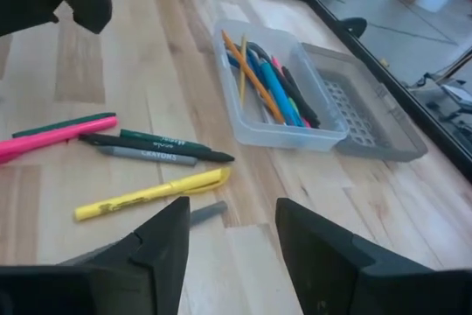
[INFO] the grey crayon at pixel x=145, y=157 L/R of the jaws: left
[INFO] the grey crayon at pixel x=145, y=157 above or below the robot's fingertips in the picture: above
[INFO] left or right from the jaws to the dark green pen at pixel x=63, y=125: left
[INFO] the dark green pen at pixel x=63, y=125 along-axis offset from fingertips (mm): 145
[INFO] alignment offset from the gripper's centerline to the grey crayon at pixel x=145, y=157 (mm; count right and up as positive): (-67, -32)
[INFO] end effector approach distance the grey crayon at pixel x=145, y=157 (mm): 143
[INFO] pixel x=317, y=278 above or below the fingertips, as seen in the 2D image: below
